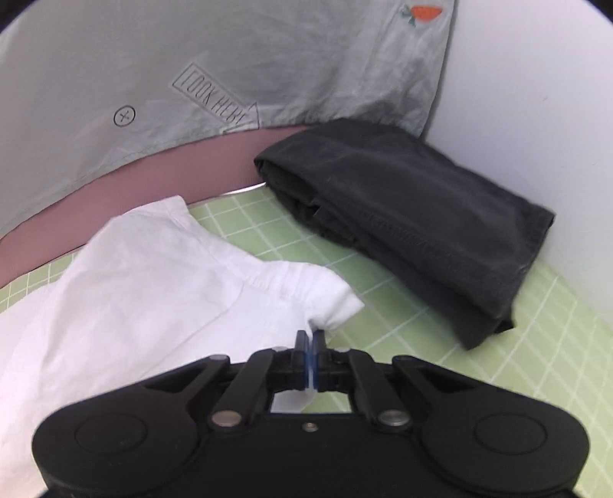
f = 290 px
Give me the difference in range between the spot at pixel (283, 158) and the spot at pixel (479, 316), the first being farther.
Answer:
By about 10.6 centimeters.
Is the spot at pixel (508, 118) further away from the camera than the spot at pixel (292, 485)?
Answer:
Yes.
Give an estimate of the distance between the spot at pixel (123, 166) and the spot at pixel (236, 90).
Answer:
Roughly 17.6 centimeters.
